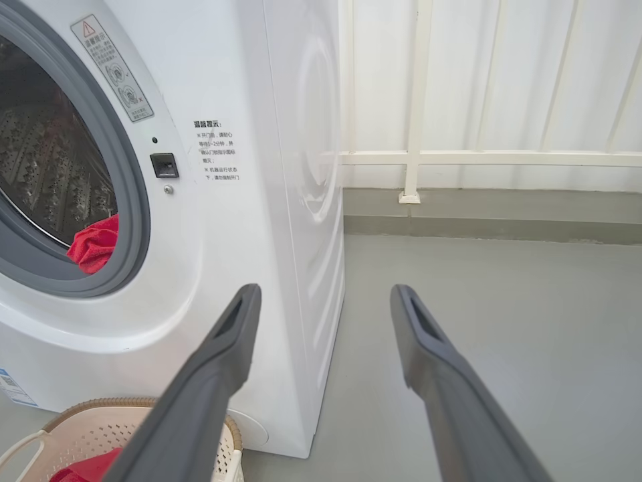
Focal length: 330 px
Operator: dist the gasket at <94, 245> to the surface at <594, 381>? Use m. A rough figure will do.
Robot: 0.79m.
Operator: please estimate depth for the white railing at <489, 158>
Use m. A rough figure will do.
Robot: 0.95m.
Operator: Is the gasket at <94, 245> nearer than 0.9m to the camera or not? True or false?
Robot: True.
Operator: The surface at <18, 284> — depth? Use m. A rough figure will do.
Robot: 0.40m.
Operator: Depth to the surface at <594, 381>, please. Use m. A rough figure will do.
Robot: 0.55m.
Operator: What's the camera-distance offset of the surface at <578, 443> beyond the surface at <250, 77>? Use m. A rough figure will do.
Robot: 0.25m.
